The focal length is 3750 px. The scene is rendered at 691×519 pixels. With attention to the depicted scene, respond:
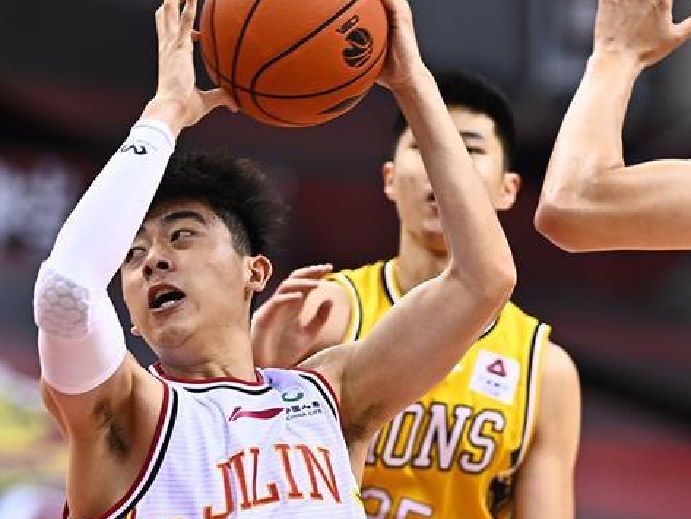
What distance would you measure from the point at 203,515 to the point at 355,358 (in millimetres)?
837

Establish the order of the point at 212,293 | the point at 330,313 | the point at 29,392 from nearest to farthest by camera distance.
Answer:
the point at 212,293
the point at 330,313
the point at 29,392

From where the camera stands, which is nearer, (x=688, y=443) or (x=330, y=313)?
(x=330, y=313)

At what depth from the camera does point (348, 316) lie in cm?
1012

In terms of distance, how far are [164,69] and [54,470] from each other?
17.6 metres

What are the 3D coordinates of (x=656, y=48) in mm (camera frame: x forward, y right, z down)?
(7400, 615, -416)

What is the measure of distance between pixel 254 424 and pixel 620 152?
2.86ft

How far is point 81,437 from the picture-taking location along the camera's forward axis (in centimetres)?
686

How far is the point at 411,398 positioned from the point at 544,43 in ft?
74.6

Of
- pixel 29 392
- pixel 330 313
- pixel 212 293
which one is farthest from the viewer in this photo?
pixel 29 392

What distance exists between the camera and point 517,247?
30580 millimetres

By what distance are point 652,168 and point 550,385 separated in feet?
10.7

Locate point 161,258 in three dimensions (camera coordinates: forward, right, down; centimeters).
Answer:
(738, -36, 0)

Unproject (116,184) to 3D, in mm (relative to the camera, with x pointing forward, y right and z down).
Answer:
(6641, -405, -132)

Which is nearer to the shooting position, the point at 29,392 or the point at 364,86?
the point at 364,86

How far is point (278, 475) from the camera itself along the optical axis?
712cm

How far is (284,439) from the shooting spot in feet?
23.7

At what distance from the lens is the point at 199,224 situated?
7.53 m

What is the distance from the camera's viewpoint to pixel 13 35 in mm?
30627

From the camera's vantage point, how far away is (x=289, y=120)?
782 cm

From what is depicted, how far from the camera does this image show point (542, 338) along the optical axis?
406 inches

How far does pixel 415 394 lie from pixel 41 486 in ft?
54.6

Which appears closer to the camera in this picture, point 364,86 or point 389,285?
point 364,86
